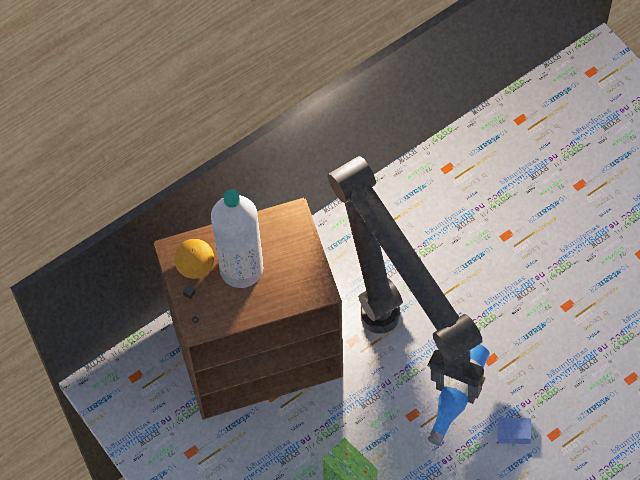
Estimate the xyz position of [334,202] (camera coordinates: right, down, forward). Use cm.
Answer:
(3.3, -8.6, 406.6)

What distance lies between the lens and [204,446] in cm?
381.2

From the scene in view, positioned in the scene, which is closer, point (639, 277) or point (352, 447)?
point (352, 447)

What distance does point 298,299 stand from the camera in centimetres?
351.0

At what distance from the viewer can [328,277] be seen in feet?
11.581

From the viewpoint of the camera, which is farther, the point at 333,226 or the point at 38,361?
the point at 38,361

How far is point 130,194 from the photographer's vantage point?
194.47 inches

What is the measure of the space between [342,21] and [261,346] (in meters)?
1.795

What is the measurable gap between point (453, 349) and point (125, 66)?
2021mm

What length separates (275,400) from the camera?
151.77 inches

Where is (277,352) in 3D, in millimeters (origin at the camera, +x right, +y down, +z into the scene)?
(-90, 239, 3753)

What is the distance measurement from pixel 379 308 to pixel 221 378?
37.9 cm

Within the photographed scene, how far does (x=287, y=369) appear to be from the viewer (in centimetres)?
373.7

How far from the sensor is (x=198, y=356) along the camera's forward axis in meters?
3.606

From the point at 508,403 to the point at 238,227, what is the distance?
34.10 inches

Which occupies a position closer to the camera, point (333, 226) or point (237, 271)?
point (237, 271)

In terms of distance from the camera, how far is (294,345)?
3.759 meters
